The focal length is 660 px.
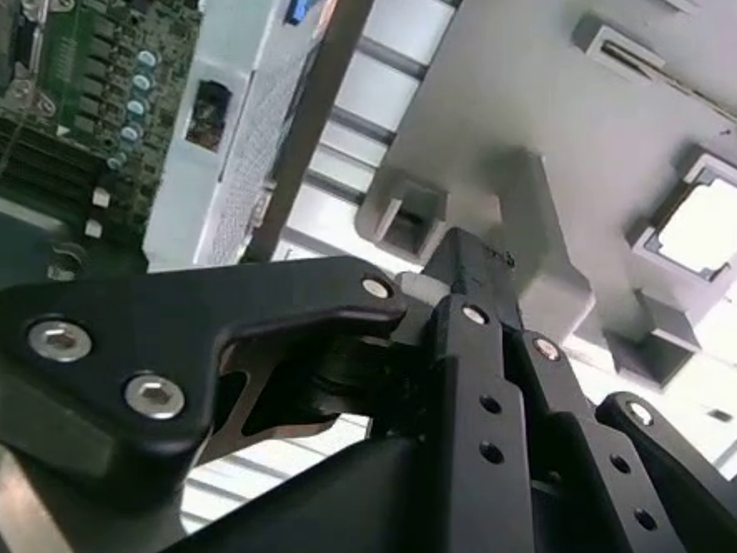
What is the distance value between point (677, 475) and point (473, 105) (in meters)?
0.27

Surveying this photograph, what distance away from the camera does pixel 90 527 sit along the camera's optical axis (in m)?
0.07

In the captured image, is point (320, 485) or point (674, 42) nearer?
point (320, 485)

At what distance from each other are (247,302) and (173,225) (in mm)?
122

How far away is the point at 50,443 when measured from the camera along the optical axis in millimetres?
72

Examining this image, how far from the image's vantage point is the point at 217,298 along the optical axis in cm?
9.5

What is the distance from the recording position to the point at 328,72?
33.3 centimetres

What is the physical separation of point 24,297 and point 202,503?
1.610ft

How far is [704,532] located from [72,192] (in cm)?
36.5

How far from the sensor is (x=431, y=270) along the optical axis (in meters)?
0.16

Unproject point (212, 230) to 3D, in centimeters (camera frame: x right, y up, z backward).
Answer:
(-5.2, 1.5, -22.5)

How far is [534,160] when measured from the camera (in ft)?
1.13

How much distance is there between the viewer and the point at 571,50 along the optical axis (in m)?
0.33

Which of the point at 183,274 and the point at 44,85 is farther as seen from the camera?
the point at 44,85

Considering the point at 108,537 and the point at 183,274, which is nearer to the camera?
the point at 108,537

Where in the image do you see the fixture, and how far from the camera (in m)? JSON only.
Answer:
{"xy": [561, 122], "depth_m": 0.343}

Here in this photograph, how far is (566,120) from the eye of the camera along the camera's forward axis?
34.2 centimetres

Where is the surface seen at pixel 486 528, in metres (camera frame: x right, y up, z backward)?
(0.013, -0.028, -0.070)

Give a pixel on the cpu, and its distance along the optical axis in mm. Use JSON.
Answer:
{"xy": [716, 227], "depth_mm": 344}
